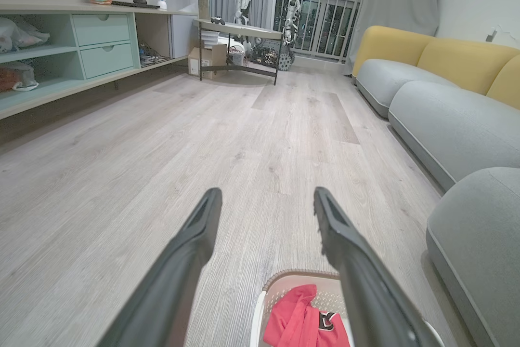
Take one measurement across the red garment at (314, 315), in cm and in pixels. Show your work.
Physical span ~ 12.9 cm
Opposite edges: (270, 315), (339, 315)
Span in pixels = 339 - 270 = 69 px
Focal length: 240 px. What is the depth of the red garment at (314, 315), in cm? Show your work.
Depth = focal length * physical span / span in pixels = 240 * 12.9 / 69 = 44.9 cm
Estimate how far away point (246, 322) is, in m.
0.515
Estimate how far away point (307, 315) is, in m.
0.430
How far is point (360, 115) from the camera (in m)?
1.930
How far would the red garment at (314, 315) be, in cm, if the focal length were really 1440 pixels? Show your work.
Depth = focal length * physical span / span in pixels = 1440 * 12.9 / 69 = 269.2 cm
